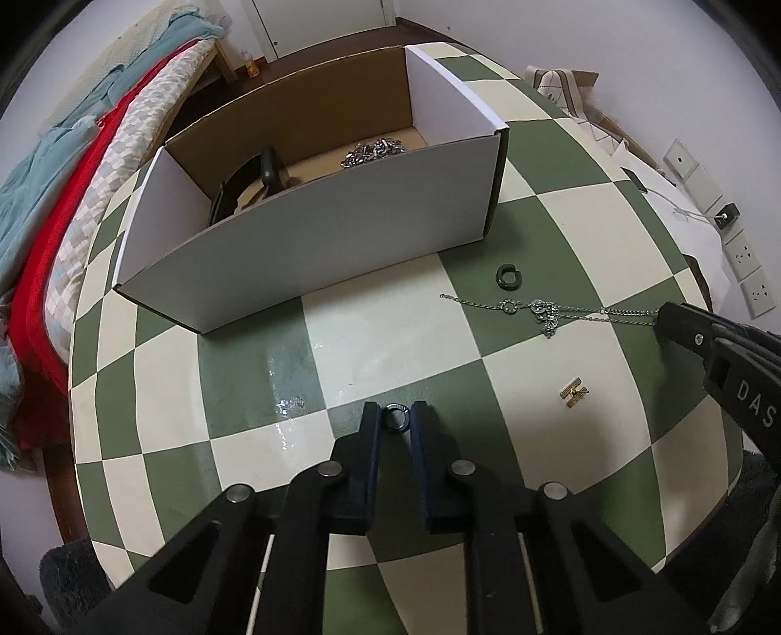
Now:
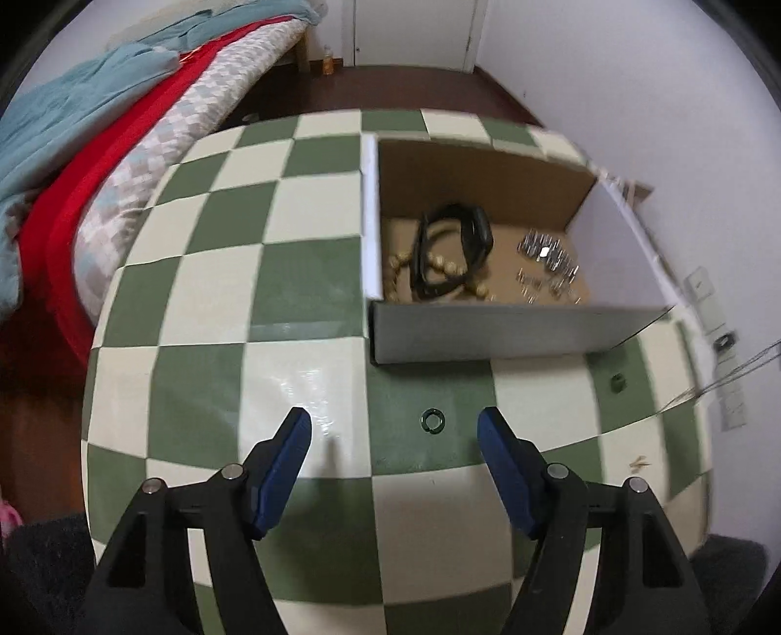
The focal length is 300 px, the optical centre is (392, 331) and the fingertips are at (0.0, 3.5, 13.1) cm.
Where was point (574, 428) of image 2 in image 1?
[434, 352]
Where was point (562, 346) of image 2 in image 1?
[389, 246]
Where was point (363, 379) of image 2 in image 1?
[196, 352]
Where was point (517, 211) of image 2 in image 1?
[342, 131]
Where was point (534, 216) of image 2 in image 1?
[366, 127]
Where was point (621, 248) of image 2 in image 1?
[442, 102]
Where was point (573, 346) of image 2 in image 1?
[407, 239]
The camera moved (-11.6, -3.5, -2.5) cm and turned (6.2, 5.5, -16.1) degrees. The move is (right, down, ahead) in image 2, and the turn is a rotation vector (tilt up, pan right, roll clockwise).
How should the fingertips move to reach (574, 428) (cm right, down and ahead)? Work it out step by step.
In image 1: (434, 352)
Lens distortion: too large to triangulate
Depth ~ 16.0 cm
Right of the camera ~ 11.7 cm
Down from the camera ~ 6.2 cm
From the fingertips = (right, down, depth) - fingertips = (11.7, 6.2, 16.0) - (0.0, 3.5, 13.1) = (11.7, 2.7, 2.9) cm
Between the fingers? no
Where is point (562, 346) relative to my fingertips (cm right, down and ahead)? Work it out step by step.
In image 1: (389, 246)
Lens distortion: too large to triangulate
Depth ~ 16.4 cm
Right of the camera ~ 10.5 cm
Down from the camera ~ 0.9 cm
From the fingertips = (right, down, depth) - fingertips = (10.5, 0.9, 16.4) - (0.0, 3.5, 13.1) = (10.5, -2.6, 3.3) cm
Between the fingers? no
